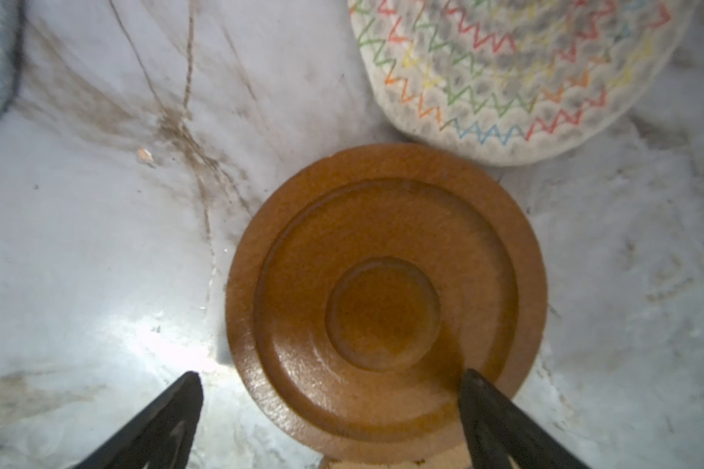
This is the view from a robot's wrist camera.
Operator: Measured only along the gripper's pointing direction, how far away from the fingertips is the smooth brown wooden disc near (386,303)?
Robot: 0.013 m.
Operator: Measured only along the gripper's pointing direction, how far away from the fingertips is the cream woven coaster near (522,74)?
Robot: 0.032 m.
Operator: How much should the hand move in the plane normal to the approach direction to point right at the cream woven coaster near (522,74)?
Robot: 0.061 m to the right / 0.092 m up.
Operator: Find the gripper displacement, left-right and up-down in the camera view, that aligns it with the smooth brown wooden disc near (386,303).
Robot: 0.021 m to the right / 0.024 m up.
